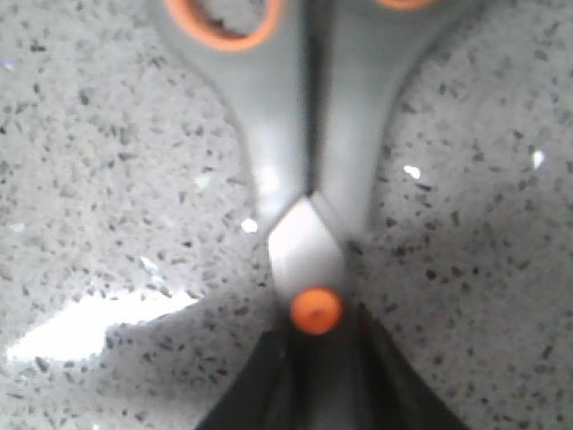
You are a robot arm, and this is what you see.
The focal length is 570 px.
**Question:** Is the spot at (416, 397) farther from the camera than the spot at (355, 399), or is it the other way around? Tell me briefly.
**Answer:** Looks like the spot at (355, 399).

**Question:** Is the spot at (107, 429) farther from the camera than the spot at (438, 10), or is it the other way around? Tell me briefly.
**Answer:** Looks like the spot at (107, 429).

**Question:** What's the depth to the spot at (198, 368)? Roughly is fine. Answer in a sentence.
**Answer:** It's roughly 0.12m from the lens.

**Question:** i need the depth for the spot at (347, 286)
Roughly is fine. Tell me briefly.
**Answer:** About 0.11m.

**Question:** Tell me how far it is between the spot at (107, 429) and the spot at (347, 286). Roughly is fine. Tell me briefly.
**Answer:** Roughly 0.06m.

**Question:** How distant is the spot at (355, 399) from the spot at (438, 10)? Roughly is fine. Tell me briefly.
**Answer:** approx 0.07m

